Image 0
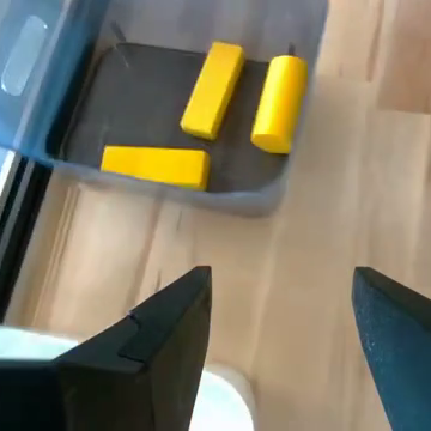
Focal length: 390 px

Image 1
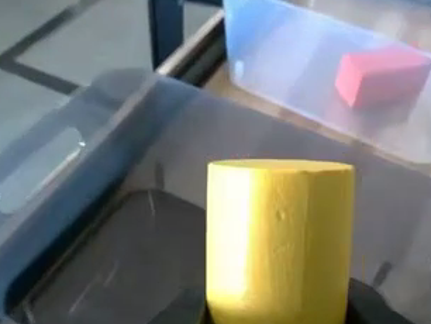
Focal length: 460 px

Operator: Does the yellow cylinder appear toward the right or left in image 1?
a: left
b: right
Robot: b
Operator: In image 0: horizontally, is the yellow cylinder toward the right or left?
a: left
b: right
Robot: b
